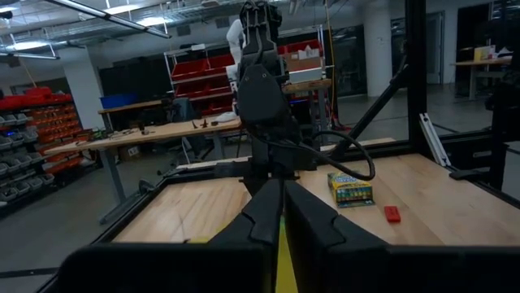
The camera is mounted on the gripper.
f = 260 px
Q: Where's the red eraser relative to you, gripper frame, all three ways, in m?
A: 0.215 meters right, then 0.206 meters down, then 0.290 meters forward
